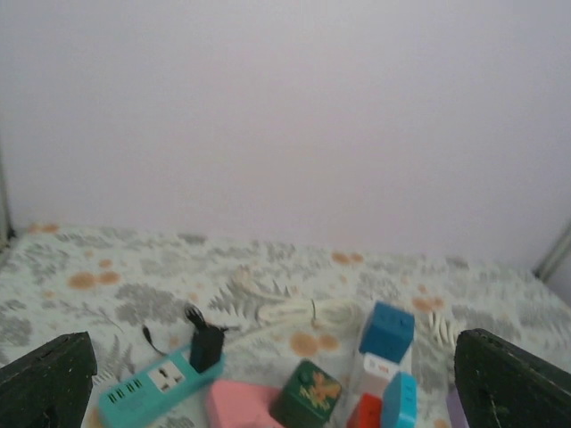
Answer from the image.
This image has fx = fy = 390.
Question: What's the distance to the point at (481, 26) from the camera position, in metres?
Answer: 0.64

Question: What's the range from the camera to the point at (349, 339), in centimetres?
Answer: 63

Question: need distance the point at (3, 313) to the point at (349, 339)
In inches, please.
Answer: 20

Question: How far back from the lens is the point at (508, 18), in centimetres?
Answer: 64

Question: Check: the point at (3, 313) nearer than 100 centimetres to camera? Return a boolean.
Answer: true

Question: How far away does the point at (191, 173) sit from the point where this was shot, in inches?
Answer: 27

